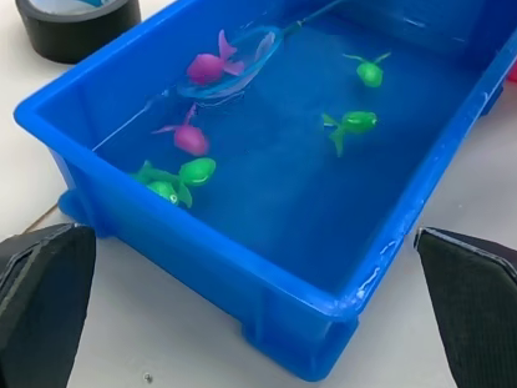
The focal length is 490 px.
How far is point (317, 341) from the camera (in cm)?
20.1
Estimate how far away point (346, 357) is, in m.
0.23
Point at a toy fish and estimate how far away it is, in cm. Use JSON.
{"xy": [359, 121], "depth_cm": 30.2}
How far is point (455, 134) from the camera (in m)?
0.22
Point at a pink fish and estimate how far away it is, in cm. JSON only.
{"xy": [207, 67], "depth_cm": 30.5}
